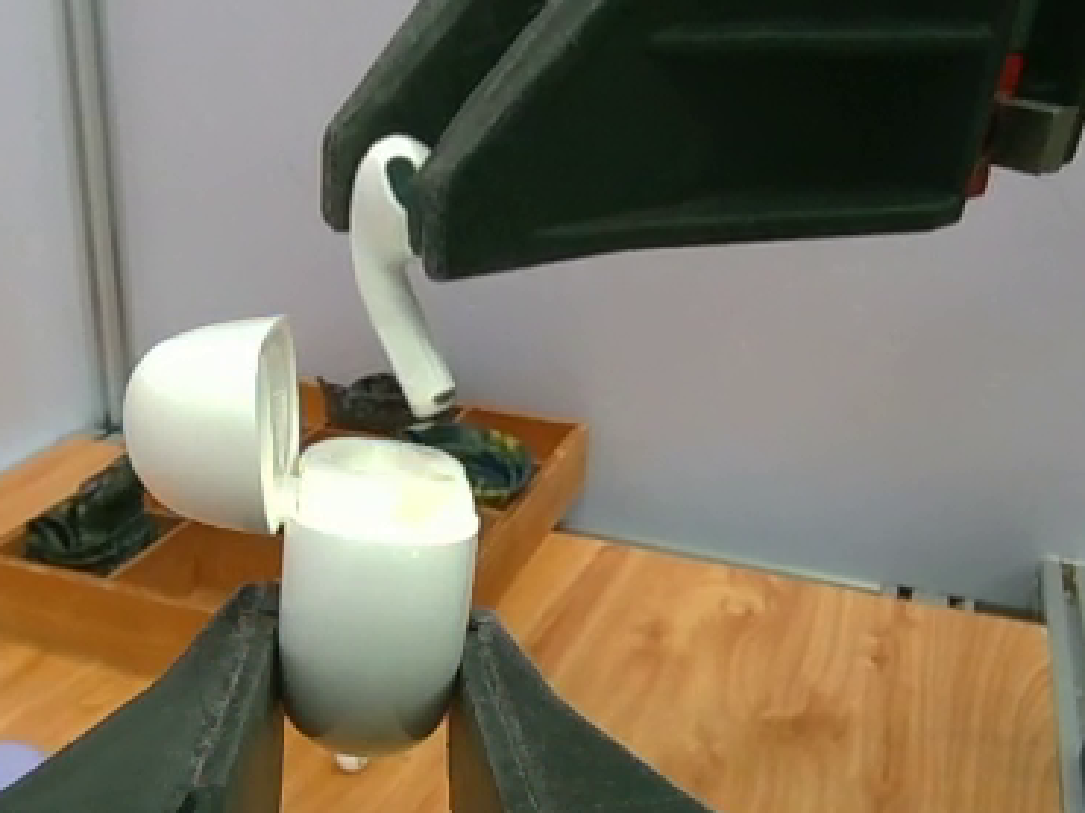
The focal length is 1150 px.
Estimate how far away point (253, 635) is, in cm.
12.5
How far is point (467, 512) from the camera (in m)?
0.118
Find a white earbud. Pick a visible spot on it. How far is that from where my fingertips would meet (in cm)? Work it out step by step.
Where the fingertips would meet: pixel (367, 623), depth ≈ 14.9 cm
White earbud: pixel (376, 218), depth ≈ 13.5 cm
Ahead = object depth - fingertip depth = 13.5 - 14.9 = -1.4 cm
Right of the fingertips ≈ 0.1 cm
Down from the fingertips ≈ -4.9 cm
Total distance = sqrt(ahead^2 + right^2 + down^2) = sqrt((-1.4)^2 + 0.1^2 + (-4.9)^2) = 5.1 cm
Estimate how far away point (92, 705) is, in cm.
58.8
